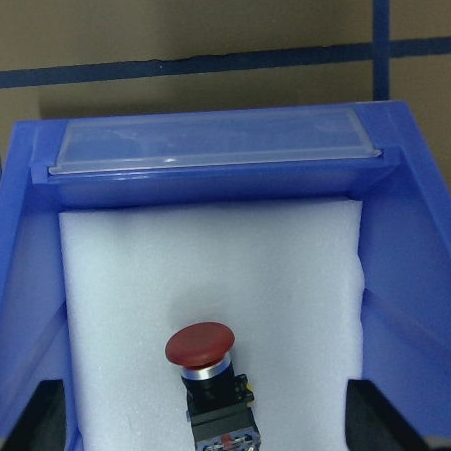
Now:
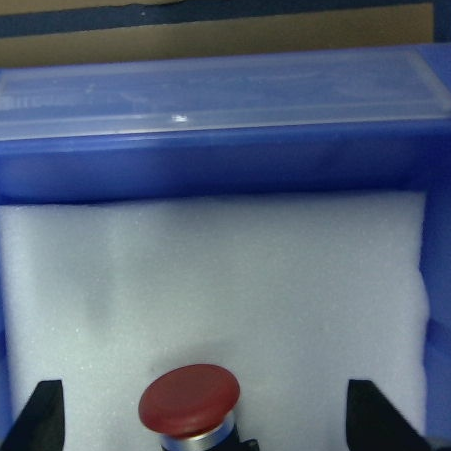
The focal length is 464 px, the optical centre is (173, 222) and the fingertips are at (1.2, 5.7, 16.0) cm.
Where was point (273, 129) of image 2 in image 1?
[257, 165]
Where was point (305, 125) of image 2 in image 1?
[278, 162]
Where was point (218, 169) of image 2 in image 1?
[219, 188]
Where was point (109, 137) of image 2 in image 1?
[148, 170]
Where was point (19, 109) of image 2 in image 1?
[85, 151]
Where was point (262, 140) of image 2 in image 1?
[249, 172]
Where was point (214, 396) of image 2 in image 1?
[217, 342]
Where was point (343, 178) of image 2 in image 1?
[305, 192]
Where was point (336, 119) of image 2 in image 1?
[297, 158]
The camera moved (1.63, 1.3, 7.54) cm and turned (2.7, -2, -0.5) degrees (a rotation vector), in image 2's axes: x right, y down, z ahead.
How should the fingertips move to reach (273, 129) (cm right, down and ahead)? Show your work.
Same point in image 1: (257, 165)
Lens distortion: small
Corrected for the turn = (257, 165) rotated by (-2.7, 2, 0.5) degrees = (274, 188)
Disparity in y = 188 - 129 = 59 px
Pixels from centre = 188 - 222 = -34 px
Depth = (focal length * move down - pixels from centre * move ahead) / disparity = (464 * 1.3 - (-34) * 7.54) / 59 = (603.2 - (-256.36)) / 59 = 859.56 / 59 = 14.6 cm
Right of the camera = (x - centre x) * depth / focal length = (273 - 173) * 14.6 / 464 = 3.1 cm
Down from the camera = (y - centre y) * depth / focal length = (129 - 222) * 14.6 / 464 = -2.9 cm
Offset = (right, down, depth) - fingertips = (3.1, -2.9, 14.6) - (1.2, 5.7, 16.0) = (1.9, -8.6, -1.4) cm
Is that point where the fingertips would close? no
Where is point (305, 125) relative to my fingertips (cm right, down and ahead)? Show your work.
Same point in image 1: (278, 162)
Lens distortion: small
Corrected for the turn = (278, 162) rotated by (-2.7, 2, 0.5) degrees = (295, 185)
Disparity in y = 185 - 125 = 60 px
Pixels from centre = 185 - 222 = -37 px
Depth = (focal length * move down - pixels from centre * move ahead) / disparity = (464 * 1.3 - (-37) * 7.54) / 60 = (603.2 - (-278.98)) / 60 = 882.18 / 60 = 14.7 cm
Right of the camera = (x - centre x) * depth / focal length = (305 - 173) * 14.7 / 464 = 4.2 cm
Down from the camera = (y - centre y) * depth / focal length = (125 - 222) * 14.7 / 464 = -3.1 cm
Offset = (right, down, depth) - fingertips = (4.2, -3.1, 14.7) - (1.2, 5.7, 16.0) = (3.0, -8.8, -1.3) cm
Is that point where the fingertips would close? no
